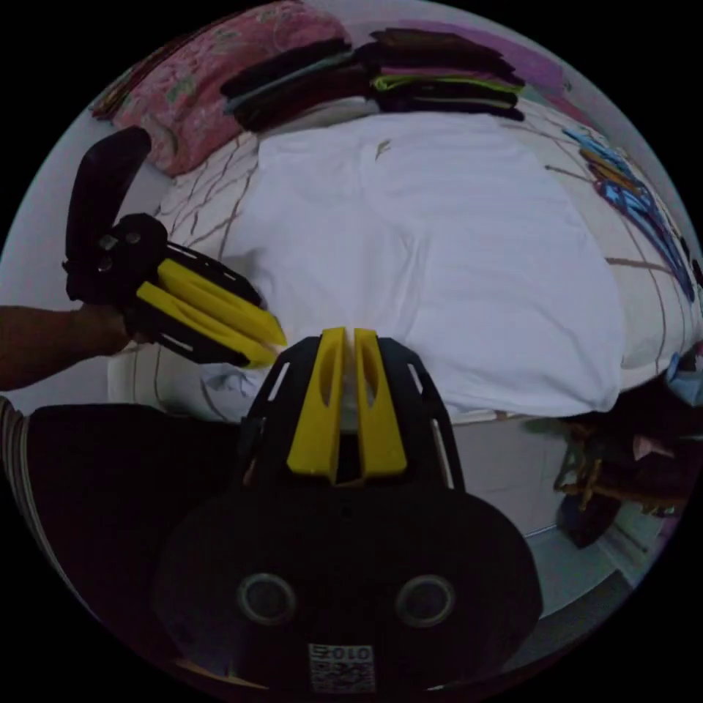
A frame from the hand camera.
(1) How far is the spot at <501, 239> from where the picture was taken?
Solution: 22.8 centimetres
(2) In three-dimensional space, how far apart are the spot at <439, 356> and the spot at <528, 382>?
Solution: 13.5 centimetres
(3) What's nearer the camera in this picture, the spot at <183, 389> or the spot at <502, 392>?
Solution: the spot at <502, 392>
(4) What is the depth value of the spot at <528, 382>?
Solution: 21.5 centimetres
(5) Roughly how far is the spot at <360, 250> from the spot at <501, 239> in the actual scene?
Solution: 21.4 centimetres
